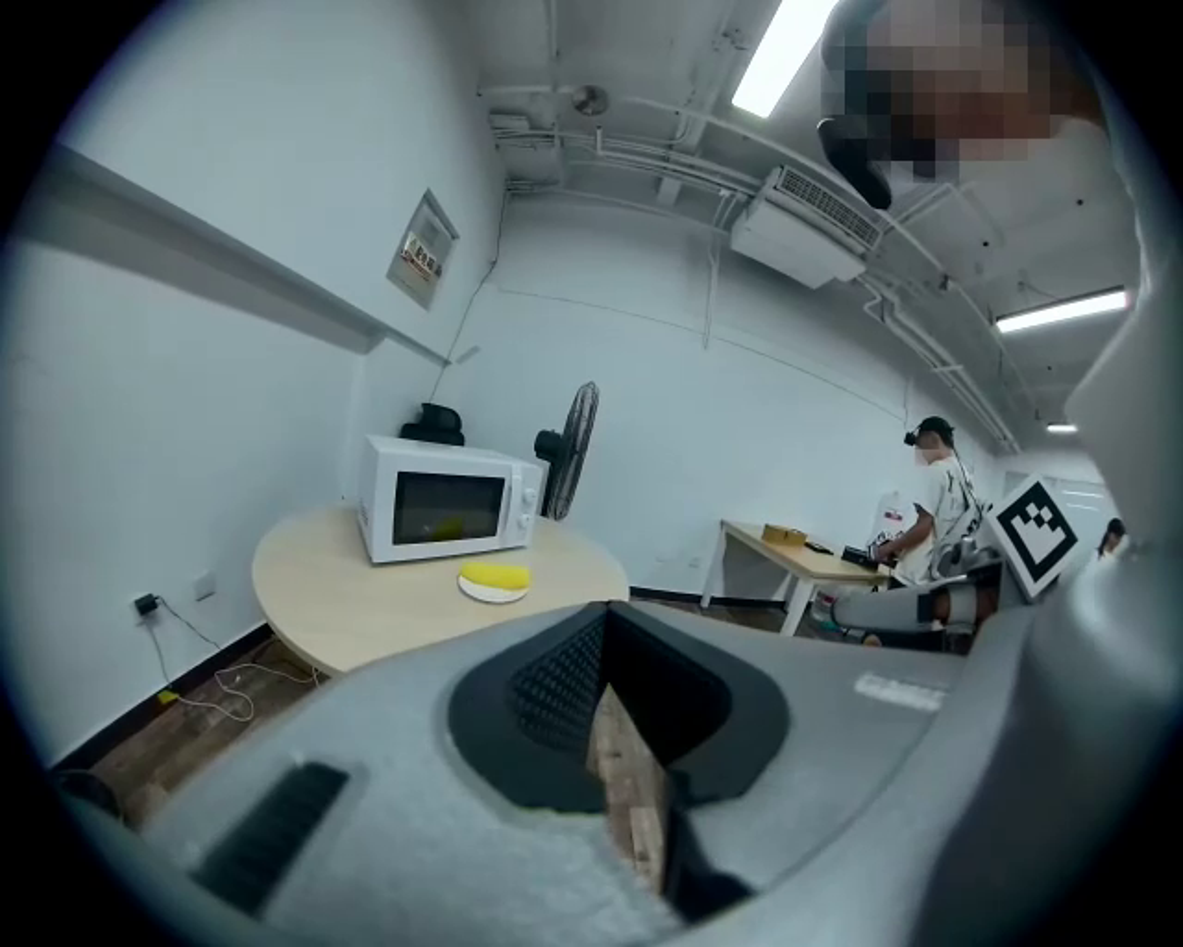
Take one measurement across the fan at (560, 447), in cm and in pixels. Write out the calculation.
Actual size ≈ 27.8 cm
Endpoints: (535, 440), (585, 454)
Size in pixels = √((585 - 535)² + (454 - 440)²) = 52 px
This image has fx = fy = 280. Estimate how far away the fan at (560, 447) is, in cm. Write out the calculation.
Distance from the camera = focal length × actual size / size in pixels = 280 × 27.8 / 52 = 149.7 cm
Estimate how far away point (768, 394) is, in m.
2.043
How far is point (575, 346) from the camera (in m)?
1.939
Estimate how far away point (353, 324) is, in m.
1.008
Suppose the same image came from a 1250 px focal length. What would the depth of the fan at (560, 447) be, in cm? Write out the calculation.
Distance from the camera = focal length × actual size / size in pixels = 1250 × 27.8 / 52 = 668.3 cm
